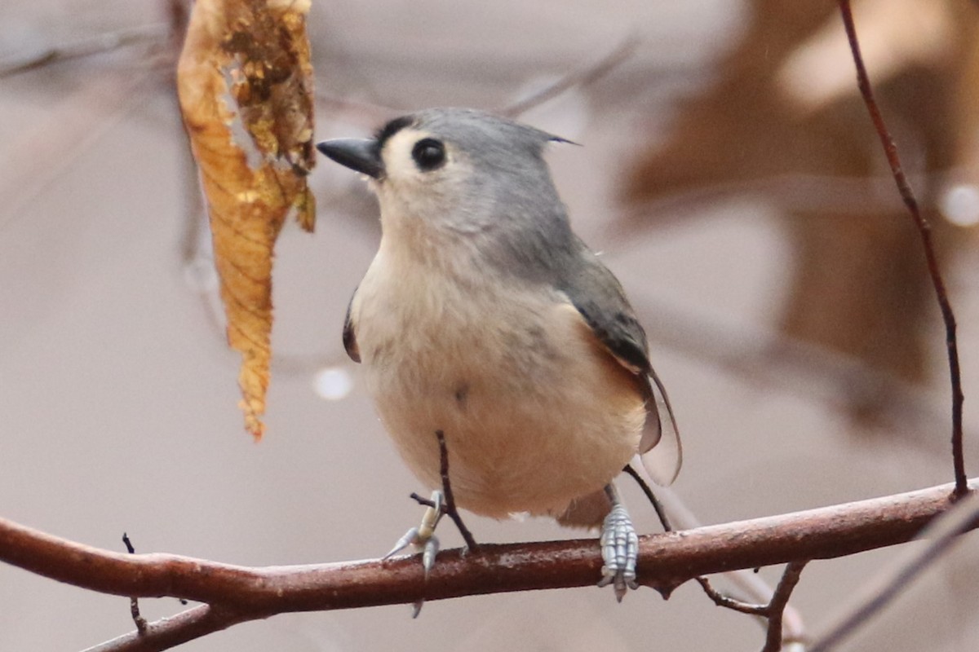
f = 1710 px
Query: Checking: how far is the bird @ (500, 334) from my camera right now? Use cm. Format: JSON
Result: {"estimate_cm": 28.9}
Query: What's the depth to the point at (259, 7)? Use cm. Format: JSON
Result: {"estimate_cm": 27.0}
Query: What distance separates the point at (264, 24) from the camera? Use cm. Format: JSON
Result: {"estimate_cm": 27.1}
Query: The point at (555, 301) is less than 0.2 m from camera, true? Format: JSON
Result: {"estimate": false}
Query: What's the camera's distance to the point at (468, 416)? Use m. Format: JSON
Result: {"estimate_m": 0.287}
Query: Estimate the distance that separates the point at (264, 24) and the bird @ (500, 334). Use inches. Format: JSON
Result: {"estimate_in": 2.5}
